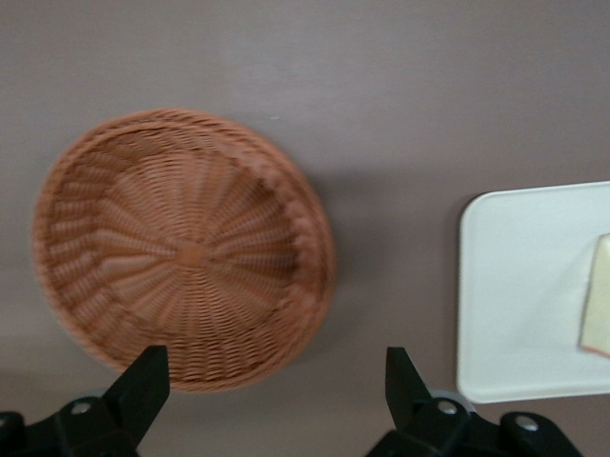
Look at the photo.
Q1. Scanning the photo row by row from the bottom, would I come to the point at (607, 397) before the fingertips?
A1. yes

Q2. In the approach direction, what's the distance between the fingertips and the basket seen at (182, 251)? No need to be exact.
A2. 24 cm

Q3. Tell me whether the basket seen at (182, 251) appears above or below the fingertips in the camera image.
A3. above

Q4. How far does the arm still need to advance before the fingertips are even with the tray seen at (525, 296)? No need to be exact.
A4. 25 cm

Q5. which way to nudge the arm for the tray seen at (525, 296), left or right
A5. right

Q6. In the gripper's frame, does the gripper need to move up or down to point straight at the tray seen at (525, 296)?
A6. down

